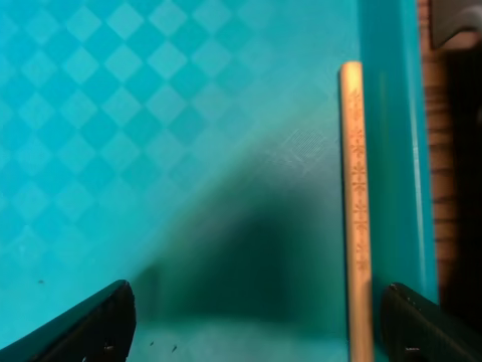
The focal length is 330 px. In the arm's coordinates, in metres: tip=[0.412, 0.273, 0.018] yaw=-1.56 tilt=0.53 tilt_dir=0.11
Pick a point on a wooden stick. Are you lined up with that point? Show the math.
Wooden stick: at (354, 157)
Where the gripper would land: (260, 284)
Offset right in the picture: about 0.032 m
Offset up in the picture: about 0.045 m
Picture right, in the arm's axes = (cos(yaw), sin(yaw)) = (cos(-1.56), sin(-1.56)) = (0.011, -1.000)
Picture up, in the arm's axes = (-sin(yaw), cos(yaw)) = (1.000, 0.011)
Move = offset right * picture right + offset up * picture up = 0.032 * (0.011, -1.000) + 0.045 * (1.000, 0.011) = (0.045, -0.032) m
Goal = tip + move = (0.412, 0.273) + (0.045, -0.032) = (0.457, 0.241) m
Length of the move = sqrt(0.045^2 + (-0.032)^2) = 0.055 m
Lined up (within 0.02 m)? 0.055 >= 0.02, so no
